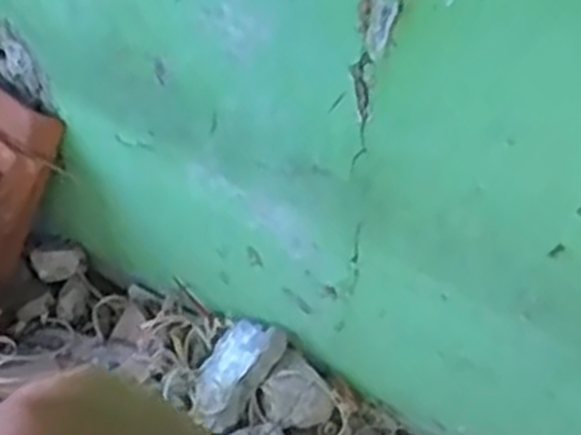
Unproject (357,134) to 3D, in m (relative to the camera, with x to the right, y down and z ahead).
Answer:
(0.049, -0.061, 0.732)

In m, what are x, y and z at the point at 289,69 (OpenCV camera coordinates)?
(-0.001, -0.108, 0.735)

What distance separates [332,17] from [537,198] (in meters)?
0.185

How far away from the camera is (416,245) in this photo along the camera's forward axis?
0.763 m

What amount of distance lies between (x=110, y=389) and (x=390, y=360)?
551 millimetres

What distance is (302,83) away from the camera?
0.736 metres

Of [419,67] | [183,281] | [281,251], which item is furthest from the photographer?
[183,281]

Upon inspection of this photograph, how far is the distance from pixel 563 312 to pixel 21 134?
1.729 ft

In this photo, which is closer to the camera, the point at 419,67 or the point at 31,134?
the point at 419,67

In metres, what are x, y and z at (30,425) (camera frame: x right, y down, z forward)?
(-0.084, 0.067, 0.316)

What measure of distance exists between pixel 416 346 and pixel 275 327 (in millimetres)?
164

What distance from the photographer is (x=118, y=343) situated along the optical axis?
3.237 ft

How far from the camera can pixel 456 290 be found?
2.520 ft

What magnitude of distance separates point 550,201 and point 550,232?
28 millimetres

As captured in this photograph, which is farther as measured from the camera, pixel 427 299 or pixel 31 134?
pixel 31 134

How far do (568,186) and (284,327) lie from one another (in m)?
0.366

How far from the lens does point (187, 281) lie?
998mm

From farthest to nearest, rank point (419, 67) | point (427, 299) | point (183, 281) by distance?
point (183, 281)
point (427, 299)
point (419, 67)

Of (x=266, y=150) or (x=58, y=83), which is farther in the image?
(x=58, y=83)

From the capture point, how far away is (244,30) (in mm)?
738

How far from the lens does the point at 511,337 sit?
2.506 ft

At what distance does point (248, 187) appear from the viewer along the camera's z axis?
845mm

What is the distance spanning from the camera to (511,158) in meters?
0.667
